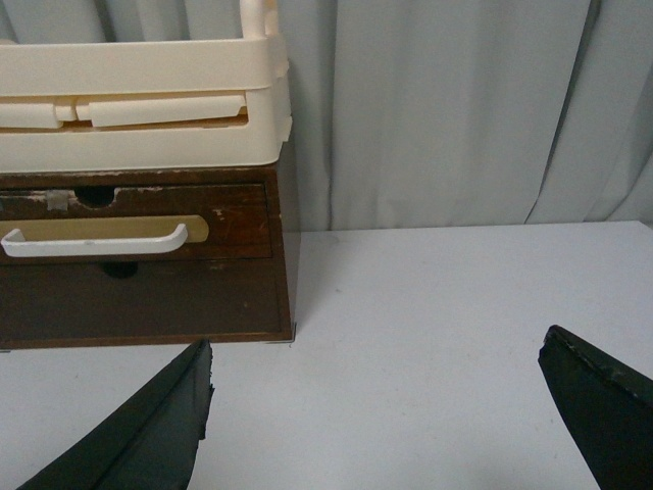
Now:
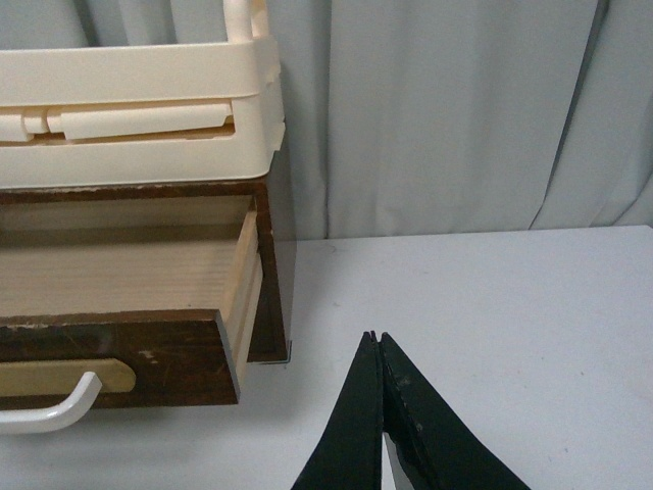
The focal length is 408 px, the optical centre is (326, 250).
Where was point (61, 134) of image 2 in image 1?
[89, 122]
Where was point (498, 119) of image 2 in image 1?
[495, 117]
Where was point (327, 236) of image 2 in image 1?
[330, 228]
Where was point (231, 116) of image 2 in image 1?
[244, 107]
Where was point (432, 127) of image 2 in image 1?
[431, 123]
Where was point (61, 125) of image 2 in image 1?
[89, 113]
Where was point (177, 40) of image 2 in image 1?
[191, 37]
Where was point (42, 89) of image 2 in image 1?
[73, 80]
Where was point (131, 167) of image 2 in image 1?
[151, 153]
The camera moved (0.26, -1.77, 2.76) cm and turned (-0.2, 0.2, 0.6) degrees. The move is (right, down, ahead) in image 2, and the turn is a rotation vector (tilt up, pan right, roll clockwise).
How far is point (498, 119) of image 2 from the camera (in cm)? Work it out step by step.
In image 1: (495, 117)
Lens distortion: small
Without the rotation = (495, 117) rotated by (0.2, -0.2, -0.6) degrees = (492, 114)
Shift in x = 492 - 498 = -6 px, too small to triangulate
Estimated depth ~ 57.2 cm
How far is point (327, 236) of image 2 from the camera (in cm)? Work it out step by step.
In image 1: (330, 228)
Lens distortion: small
Without the rotation = (330, 228) rotated by (0.2, -0.2, -0.6) degrees = (328, 227)
Shift in y = 227 - 236 = -9 px, too small to triangulate
Estimated depth ~ 69.2 cm
